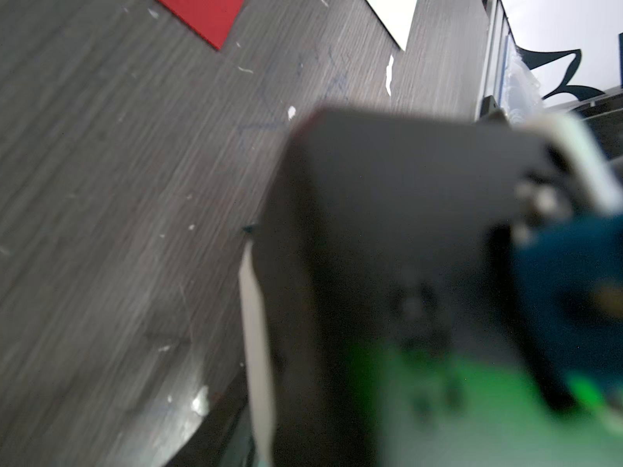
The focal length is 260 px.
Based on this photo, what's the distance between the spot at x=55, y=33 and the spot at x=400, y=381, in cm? 13.4 cm
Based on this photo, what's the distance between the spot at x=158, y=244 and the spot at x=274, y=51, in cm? 10.9 cm
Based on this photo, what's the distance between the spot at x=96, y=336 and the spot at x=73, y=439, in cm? 2.9 cm
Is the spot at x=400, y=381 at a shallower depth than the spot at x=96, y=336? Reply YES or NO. YES
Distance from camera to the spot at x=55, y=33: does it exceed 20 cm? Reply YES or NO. NO
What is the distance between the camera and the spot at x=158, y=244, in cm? 10.2 cm
